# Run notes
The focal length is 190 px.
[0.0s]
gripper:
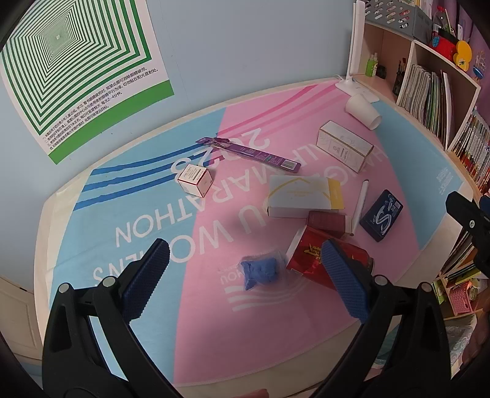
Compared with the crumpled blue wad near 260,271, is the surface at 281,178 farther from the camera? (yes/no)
yes
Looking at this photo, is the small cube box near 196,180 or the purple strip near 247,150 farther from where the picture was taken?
The purple strip is further.
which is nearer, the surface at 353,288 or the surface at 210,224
Pretty sure it's the surface at 353,288.
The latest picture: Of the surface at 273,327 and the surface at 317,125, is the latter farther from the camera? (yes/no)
yes
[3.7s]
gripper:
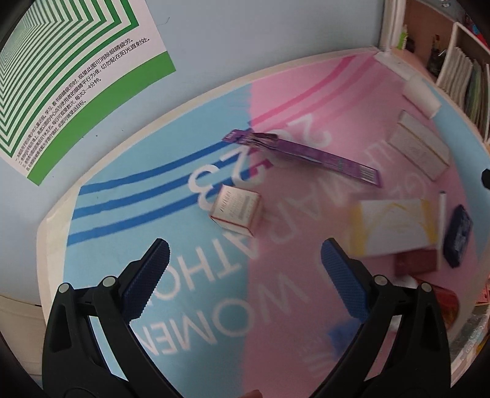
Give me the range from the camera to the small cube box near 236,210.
Maybe 19.4cm.
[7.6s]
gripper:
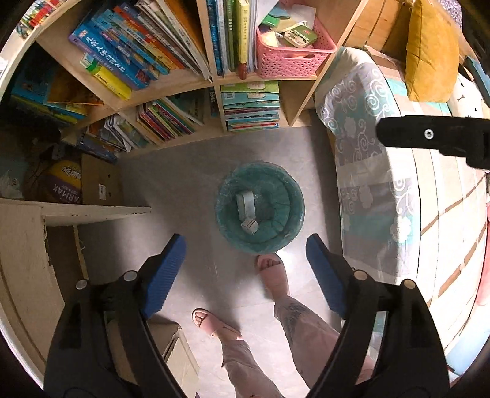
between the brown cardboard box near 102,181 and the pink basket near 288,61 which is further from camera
That's the brown cardboard box.
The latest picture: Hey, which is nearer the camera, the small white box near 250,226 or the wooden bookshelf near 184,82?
Should be the wooden bookshelf.
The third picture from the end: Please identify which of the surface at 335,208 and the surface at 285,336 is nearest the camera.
The surface at 285,336 is closest.
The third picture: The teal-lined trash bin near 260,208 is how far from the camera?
The depth is 69.0cm.
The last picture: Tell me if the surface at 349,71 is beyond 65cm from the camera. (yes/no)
no
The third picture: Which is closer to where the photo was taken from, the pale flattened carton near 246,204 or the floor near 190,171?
The pale flattened carton is in front.
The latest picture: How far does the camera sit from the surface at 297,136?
Estimated at 80.6cm.
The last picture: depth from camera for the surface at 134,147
It's about 71.2cm away.
